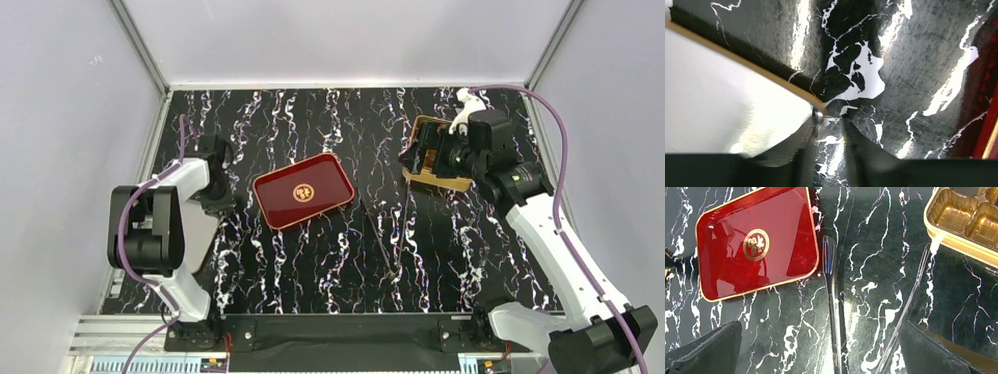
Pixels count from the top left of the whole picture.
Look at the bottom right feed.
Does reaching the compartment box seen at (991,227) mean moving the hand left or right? right
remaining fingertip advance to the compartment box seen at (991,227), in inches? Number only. 7.1
